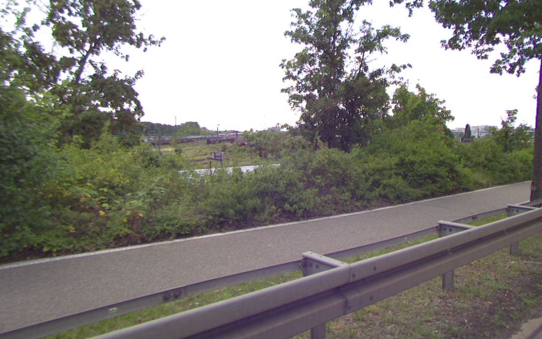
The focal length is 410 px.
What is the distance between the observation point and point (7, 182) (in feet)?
15.4

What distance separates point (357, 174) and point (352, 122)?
3.46 meters

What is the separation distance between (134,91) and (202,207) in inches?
279

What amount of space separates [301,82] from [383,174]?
13.9 ft

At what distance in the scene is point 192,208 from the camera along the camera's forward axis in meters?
7.09

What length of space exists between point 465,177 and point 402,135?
107 inches

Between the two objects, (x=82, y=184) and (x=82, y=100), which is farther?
(x=82, y=100)

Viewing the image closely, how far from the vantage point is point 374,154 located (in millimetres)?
11767

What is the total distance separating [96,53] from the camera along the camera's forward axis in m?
11.6

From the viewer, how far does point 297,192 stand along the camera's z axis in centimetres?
825

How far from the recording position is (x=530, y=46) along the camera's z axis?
16666mm

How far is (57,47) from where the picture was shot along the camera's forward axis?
464 inches

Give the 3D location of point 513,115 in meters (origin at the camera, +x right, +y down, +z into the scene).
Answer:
(20.51, -4.41, 34.49)

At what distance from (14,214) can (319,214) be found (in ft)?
17.0

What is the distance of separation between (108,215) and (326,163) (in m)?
5.27

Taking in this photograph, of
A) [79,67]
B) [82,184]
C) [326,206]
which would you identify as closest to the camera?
[82,184]

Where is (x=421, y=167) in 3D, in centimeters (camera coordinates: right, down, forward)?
(413, -7, 1128)

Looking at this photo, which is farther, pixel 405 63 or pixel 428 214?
pixel 405 63

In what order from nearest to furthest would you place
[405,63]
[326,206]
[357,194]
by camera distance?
[326,206], [357,194], [405,63]

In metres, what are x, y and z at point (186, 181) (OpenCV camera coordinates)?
(-1.74, 0.24, 8.48)

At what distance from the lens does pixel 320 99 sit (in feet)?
37.3

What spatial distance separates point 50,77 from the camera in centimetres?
1113

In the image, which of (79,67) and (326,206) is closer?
(326,206)
